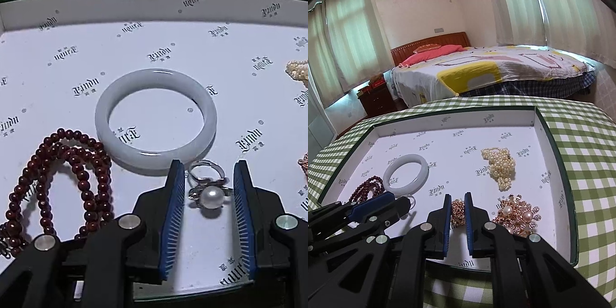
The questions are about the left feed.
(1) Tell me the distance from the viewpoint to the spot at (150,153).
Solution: roughly 142 mm
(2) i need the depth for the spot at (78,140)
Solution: roughly 150 mm
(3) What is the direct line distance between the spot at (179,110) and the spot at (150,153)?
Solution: roughly 40 mm
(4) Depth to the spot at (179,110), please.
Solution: roughly 167 mm
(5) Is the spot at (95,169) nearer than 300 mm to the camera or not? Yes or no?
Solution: yes
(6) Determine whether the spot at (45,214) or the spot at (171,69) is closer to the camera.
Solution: the spot at (45,214)
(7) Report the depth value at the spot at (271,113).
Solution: roughly 165 mm
